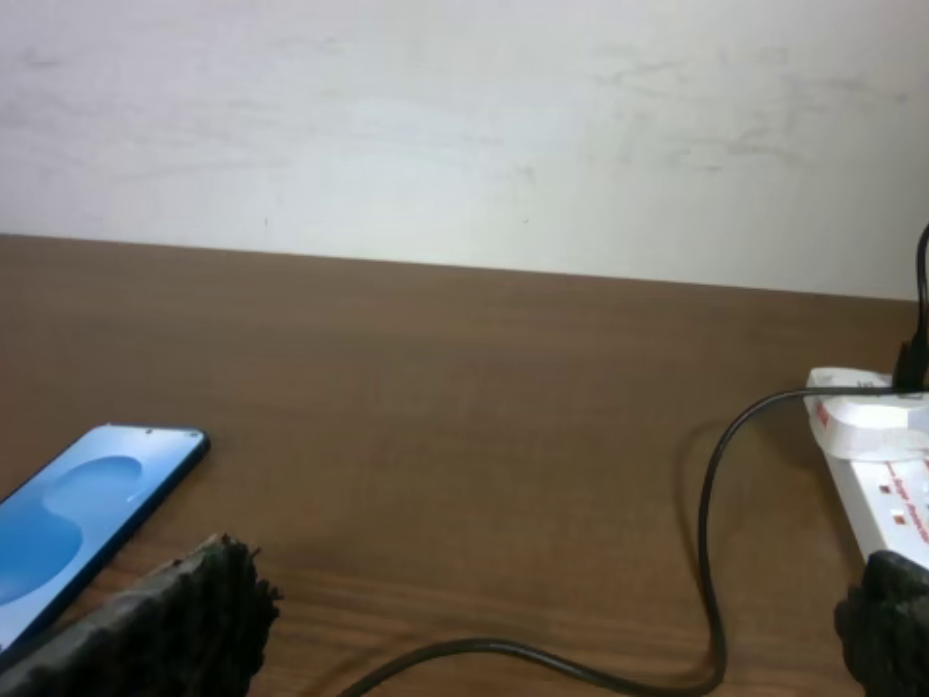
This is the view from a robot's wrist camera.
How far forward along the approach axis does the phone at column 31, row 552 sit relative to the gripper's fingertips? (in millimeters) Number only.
151

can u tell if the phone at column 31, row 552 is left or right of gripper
left

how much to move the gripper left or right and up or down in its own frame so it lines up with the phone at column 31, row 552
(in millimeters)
248 to the left; 137 down

